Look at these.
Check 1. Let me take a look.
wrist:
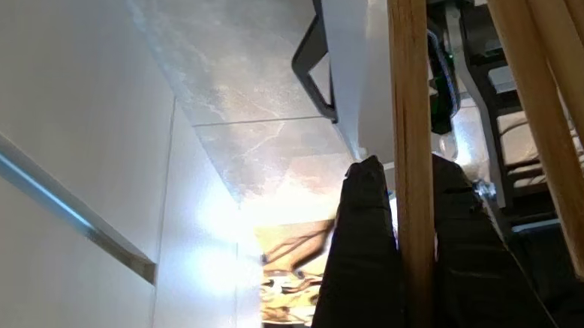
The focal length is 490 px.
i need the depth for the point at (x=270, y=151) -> Approx. 132.8 cm
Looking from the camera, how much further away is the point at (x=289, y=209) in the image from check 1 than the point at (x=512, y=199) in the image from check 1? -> Approx. 89.8 cm
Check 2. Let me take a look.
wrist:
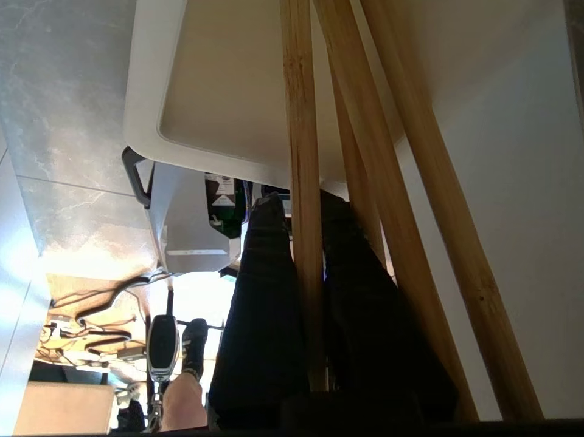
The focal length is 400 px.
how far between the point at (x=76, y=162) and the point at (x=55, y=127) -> Approx. 11.8 cm
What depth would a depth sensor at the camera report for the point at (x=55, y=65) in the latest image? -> Approx. 75.6 cm
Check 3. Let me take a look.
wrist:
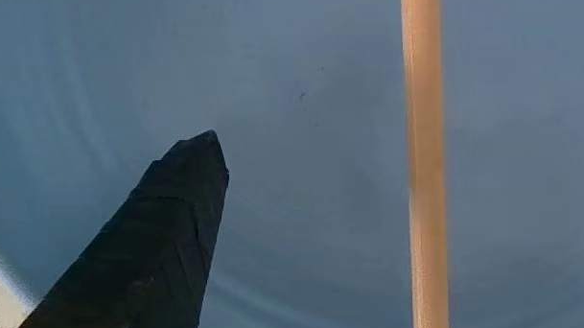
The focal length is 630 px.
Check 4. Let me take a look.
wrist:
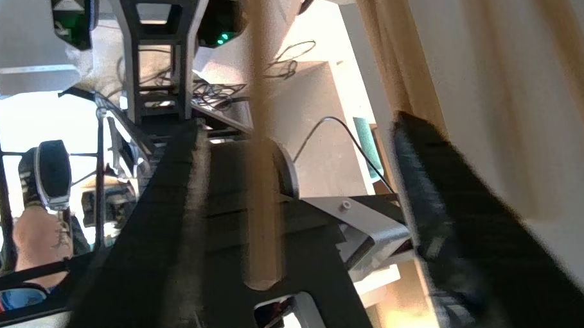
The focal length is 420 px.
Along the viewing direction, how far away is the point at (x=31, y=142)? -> Approx. 151.9 cm
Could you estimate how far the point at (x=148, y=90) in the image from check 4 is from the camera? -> Approx. 75.5 cm
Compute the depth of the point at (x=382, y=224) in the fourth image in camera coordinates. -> Approx. 47.0 cm
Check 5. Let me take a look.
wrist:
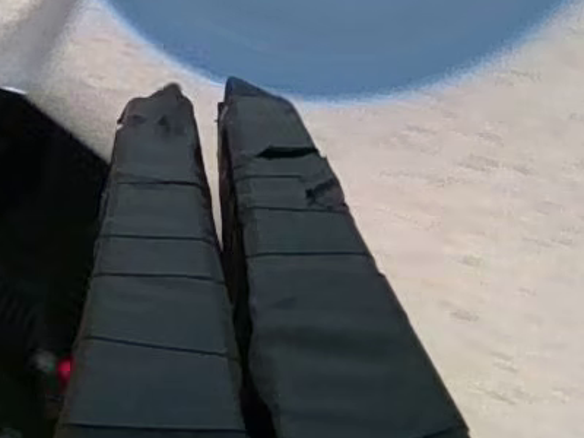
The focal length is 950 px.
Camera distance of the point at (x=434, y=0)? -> Approx. 32.0 cm
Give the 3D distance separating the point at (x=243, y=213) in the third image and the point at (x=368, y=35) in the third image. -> Approx. 5.2 cm
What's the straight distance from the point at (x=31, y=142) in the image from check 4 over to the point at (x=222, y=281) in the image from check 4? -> Approx. 149.4 cm
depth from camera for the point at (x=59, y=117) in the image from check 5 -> Approx. 34.3 cm
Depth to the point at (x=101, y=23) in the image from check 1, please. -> Approx. 72.9 cm
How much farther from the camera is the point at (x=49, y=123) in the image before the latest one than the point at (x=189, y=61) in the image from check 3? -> 130.6 cm
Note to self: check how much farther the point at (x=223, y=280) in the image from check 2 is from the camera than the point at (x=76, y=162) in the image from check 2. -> Approx. 54.2 cm
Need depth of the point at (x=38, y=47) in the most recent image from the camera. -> Approx. 34.3 cm
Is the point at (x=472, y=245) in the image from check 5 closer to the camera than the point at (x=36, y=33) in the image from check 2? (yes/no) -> Yes
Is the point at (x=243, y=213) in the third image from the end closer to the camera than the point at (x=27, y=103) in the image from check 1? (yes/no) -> Yes
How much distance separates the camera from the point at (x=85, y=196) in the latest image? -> Approx. 32.4 cm
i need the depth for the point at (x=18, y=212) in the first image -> Approx. 48.4 cm
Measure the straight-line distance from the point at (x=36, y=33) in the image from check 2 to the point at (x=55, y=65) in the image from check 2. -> Approx. 6.7 cm
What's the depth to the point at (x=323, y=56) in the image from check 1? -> Approx. 69.1 cm
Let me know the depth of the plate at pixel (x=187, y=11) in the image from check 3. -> Approx. 14.8 cm
